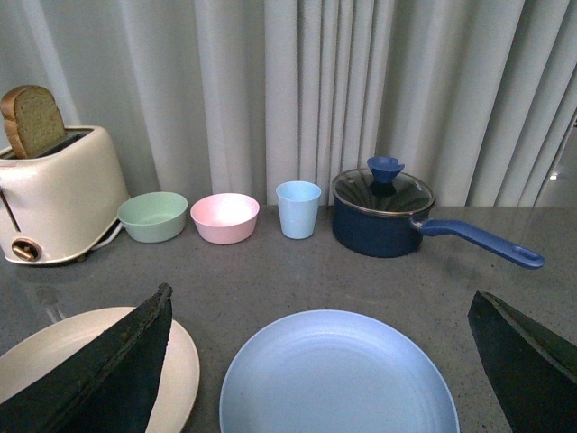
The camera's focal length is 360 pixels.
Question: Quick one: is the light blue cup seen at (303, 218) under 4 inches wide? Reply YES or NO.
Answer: YES

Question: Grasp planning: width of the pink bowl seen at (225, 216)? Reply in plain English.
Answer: Edge to edge, the pink bowl seen at (225, 216) spans 4.4 inches.

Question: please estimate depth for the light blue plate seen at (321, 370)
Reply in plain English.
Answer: From the viewpoint of this photo, the light blue plate seen at (321, 370) is 15.4 inches away.

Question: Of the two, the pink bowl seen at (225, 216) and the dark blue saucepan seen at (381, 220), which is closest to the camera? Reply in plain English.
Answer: Between the dark blue saucepan seen at (381, 220) and the pink bowl seen at (225, 216), the nearer to the camera turns out to be the dark blue saucepan.

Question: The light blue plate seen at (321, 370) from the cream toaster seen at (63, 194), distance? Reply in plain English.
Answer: Measured point to point, the light blue plate seen at (321, 370) and the cream toaster seen at (63, 194) are 16.5 inches apart.

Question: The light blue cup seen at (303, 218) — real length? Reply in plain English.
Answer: The estimate for the length of the light blue cup seen at (303, 218) is 4.0 inches.

